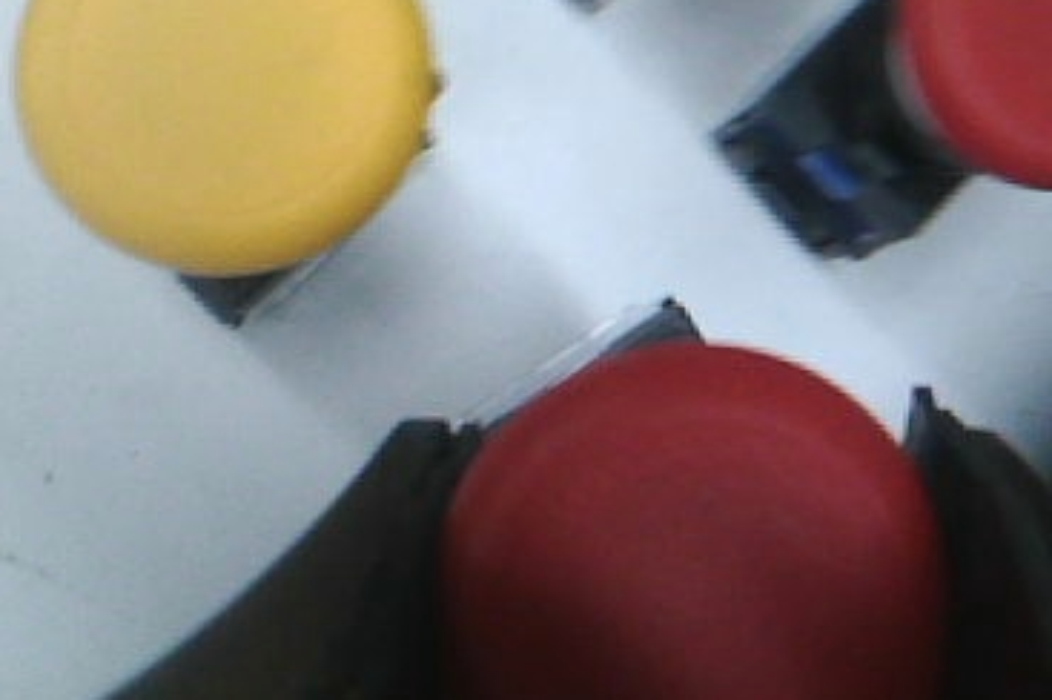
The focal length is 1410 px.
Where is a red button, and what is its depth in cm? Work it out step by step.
Pixel: (695, 580)
Edge pixels: (445, 625), (941, 625)
Size in pixels = 941 - 445 = 496 px
True size: about 3.6 cm
Depth = focal length * true size / size in pixels = 1410 * 3.6 / 496 = 10.2 cm
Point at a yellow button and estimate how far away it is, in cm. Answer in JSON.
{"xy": [222, 55], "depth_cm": 14.0}
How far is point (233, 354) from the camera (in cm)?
20.9
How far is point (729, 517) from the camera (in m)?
0.103
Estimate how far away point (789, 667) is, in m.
0.100
